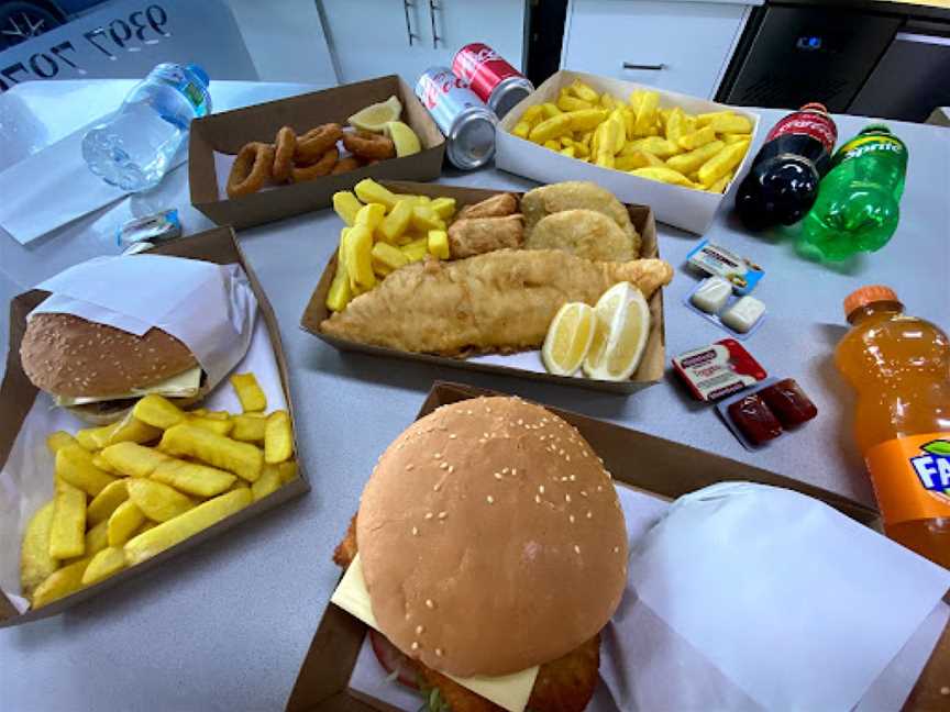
Q1. How far is the white cardboard box at (x=611, y=179) from me, looking through this camera? A rough figure will do.
A1. The camera is 436 mm from the white cardboard box at (x=611, y=179).

Q2. Which one is less deep in the scene, the sesame seed bun at (x=490, y=538) or the hamburger at (x=106, y=366)?
A2. The sesame seed bun is closest.

Q3. Compute the depth difference, the spot at pixel (x=649, y=126) minus the spot at pixel (x=4, y=547). A rough figure will do.
A3. The gap is 198 mm.

Q4. What distance separates the hamburger at (x=106, y=366) from the spot at pixel (x=649, y=126)? A rough figure will do.
A4. It comes to 452 mm.

